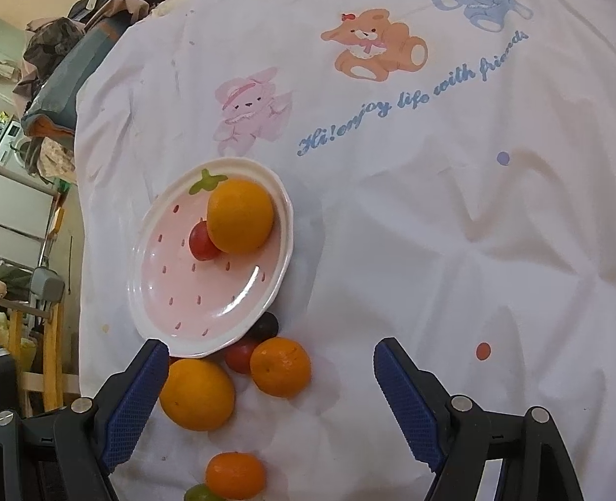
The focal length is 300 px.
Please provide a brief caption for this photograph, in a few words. Gripper above fruit and a strawberry-patterned plate
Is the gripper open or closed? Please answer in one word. Open
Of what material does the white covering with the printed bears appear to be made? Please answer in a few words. Fabric, apparently cloth
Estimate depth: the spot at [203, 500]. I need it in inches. The spot at [203, 500] has a depth from the camera of 6.5 inches.
